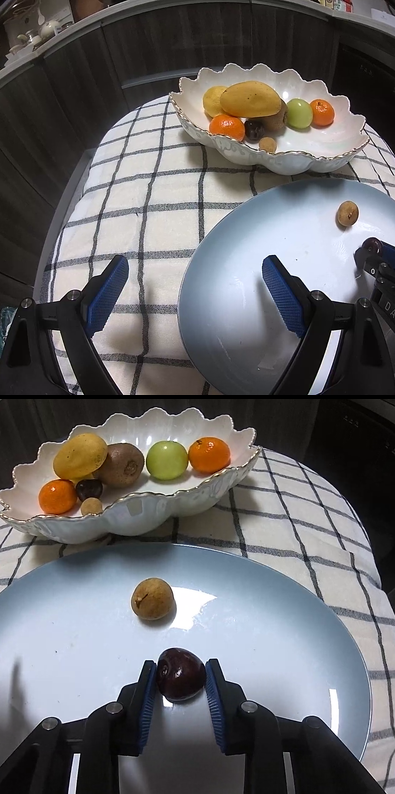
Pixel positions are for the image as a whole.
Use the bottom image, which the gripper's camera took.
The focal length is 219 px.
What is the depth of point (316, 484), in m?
0.24
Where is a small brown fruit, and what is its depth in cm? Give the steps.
Pixel: (153, 599)
Edge pixels: (130, 604), (173, 594)
Span in pixels = sqrt((173 - 130)^2 + (604 - 594)^2) = 44 px
Actual span: about 2.7 cm
Depth = focal length * actual span / span in pixels = 219 * 2.7 / 44 = 13.4 cm
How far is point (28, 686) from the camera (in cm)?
12.5
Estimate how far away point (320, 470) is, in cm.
52.5
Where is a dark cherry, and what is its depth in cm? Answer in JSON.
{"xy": [180, 674], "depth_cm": 10.8}
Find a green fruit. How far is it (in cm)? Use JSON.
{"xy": [166, 460], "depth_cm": 19.3}
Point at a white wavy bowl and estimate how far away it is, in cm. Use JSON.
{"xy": [142, 521], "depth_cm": 13.7}
